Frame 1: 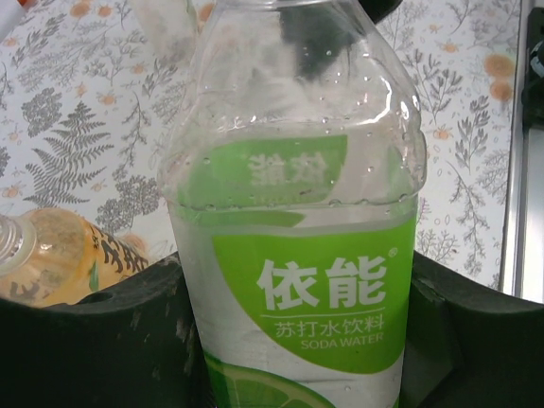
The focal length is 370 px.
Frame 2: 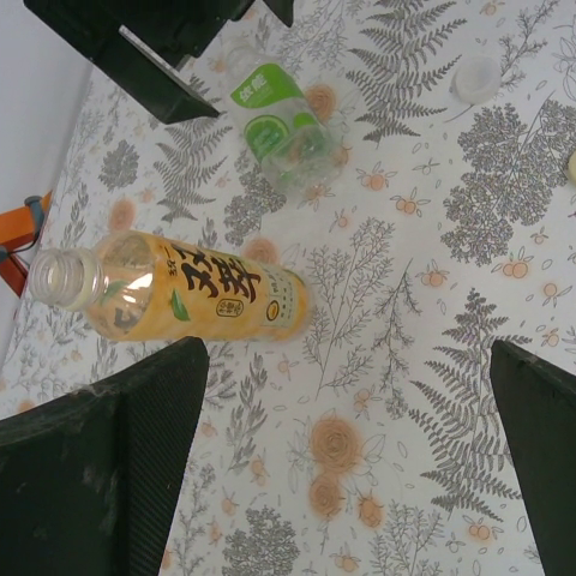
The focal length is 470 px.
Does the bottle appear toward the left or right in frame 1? left
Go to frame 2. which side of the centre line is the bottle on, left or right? left
